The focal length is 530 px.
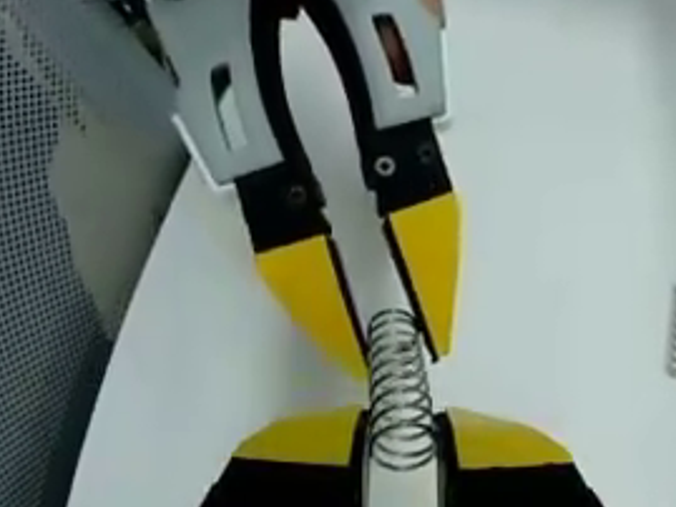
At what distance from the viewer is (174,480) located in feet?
0.73

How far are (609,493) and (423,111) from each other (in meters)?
0.20

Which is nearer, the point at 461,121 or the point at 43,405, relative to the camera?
the point at 43,405

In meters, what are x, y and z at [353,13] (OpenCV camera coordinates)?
(0.003, -0.069, 0.143)

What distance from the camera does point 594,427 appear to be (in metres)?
0.22

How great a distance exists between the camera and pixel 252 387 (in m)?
0.24

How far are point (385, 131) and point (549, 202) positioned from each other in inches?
6.44

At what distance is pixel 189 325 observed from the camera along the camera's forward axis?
0.837 ft

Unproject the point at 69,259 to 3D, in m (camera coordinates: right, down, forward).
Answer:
(-0.139, 0.007, 0.251)

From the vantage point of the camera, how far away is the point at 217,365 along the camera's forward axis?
24.6 cm

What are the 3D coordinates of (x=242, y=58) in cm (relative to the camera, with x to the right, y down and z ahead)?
(-2.8, -5.5, 14.4)

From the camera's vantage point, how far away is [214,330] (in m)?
0.25

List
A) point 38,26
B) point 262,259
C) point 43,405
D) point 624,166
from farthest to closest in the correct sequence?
point 624,166, point 43,405, point 38,26, point 262,259

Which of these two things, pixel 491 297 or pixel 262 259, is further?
pixel 491 297

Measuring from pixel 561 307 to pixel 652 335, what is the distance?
0.05 metres

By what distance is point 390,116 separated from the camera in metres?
0.15

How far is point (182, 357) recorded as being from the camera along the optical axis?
24.8cm

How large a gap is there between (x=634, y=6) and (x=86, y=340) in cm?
45.2

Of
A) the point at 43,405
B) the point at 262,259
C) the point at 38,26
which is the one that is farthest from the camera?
the point at 43,405

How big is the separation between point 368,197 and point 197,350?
0.389 feet

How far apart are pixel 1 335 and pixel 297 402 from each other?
0.478 ft

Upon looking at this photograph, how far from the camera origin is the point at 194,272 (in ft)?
0.88

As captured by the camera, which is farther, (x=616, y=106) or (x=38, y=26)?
(x=616, y=106)
